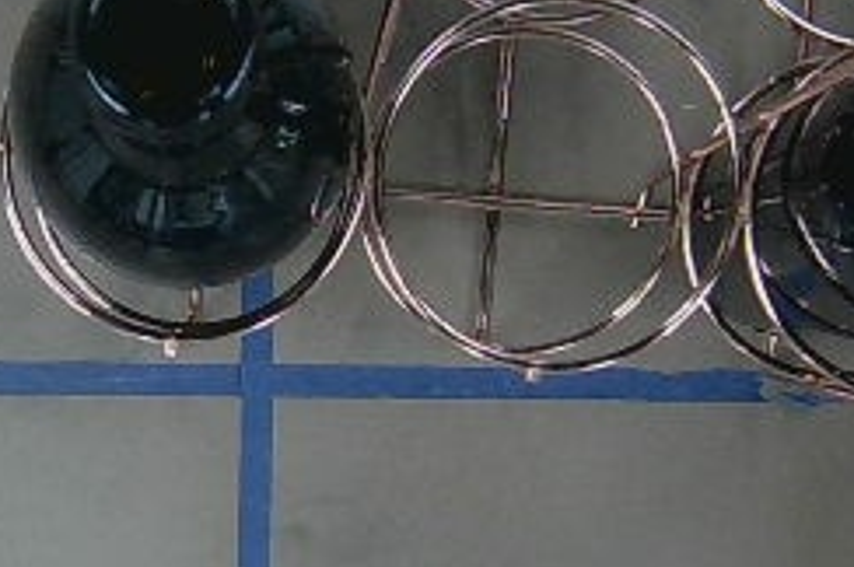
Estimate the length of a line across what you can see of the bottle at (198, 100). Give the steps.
Actual size: about 6.8 cm
Edges: (36, 187), (335, 28)
Size in the image = sqrt((335 - 36)^2 + (187 - 28)^2) = 339 px
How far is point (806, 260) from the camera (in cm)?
36.2
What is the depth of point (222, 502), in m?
0.50
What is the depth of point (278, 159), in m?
0.32
